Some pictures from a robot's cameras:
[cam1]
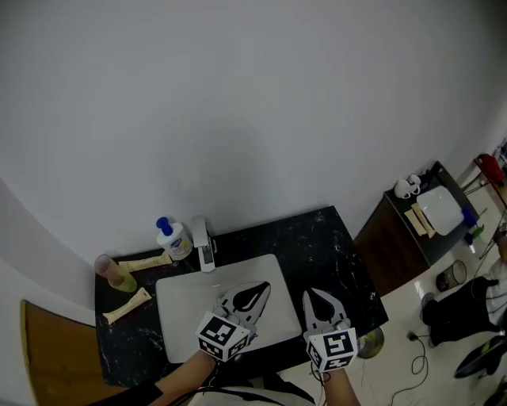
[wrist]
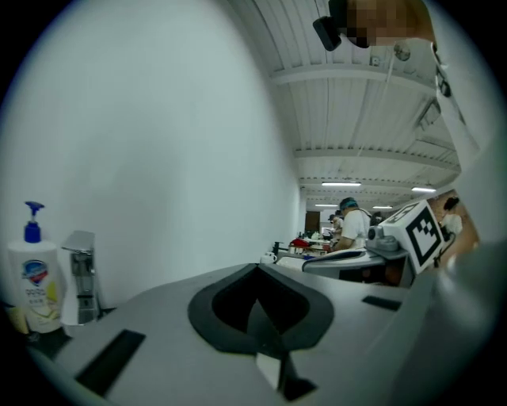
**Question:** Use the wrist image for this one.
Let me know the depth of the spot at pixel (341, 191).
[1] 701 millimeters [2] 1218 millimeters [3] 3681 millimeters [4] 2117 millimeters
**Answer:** 3

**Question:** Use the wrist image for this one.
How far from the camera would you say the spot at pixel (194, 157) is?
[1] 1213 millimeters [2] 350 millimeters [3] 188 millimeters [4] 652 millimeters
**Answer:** 2

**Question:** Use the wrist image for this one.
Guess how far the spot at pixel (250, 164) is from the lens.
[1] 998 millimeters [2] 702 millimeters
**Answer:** 2

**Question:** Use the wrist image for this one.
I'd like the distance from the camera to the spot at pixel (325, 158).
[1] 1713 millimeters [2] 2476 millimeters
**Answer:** 2

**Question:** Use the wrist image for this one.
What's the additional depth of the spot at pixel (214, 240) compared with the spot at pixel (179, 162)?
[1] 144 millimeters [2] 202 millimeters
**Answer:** 1

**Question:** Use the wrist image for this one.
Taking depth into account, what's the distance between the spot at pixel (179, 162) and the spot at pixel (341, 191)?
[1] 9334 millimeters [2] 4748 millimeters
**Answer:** 2

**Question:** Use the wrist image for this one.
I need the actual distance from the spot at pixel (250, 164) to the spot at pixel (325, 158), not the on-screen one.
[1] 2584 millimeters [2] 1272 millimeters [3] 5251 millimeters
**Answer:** 1

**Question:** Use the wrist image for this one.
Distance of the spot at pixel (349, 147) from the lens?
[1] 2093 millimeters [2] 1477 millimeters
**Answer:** 1

